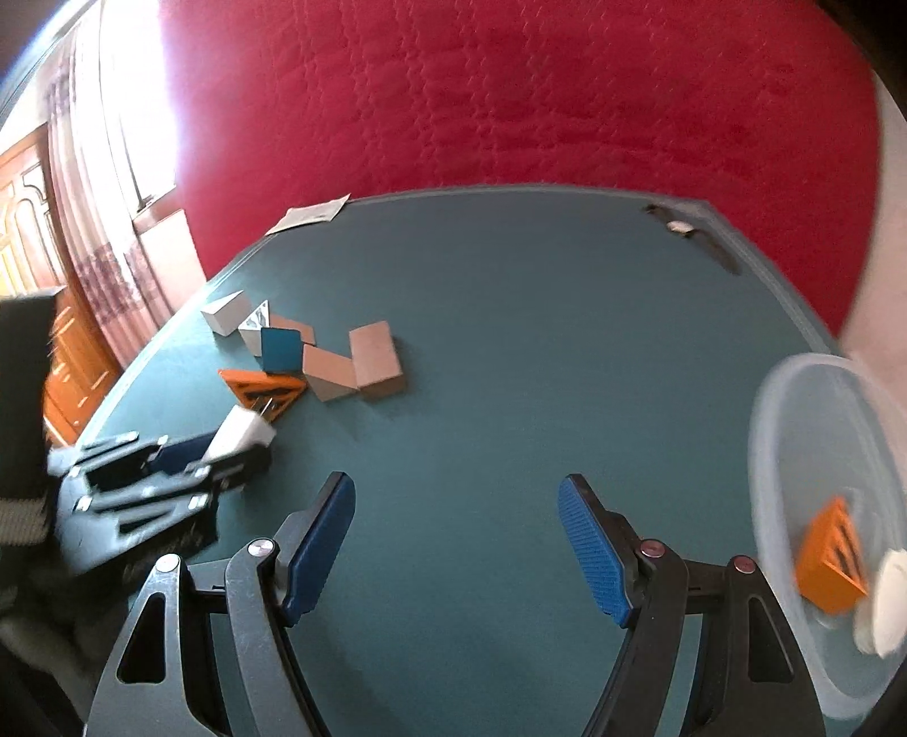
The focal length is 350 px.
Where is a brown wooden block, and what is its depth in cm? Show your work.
Location: (379, 375)
Edge pixels: (354, 367), (397, 354)
Span in the image = sqrt((397 - 354)^2 + (367 - 354)^2) = 45 px
True span ≈ 2.8 cm
Depth = focal length * true span / span in the image = 350 * 2.8 / 45 = 21.8 cm
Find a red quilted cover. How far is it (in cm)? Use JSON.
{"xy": [284, 144], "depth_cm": 52.4}
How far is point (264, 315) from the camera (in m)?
0.247
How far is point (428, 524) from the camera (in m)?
0.148
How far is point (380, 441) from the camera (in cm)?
18.5
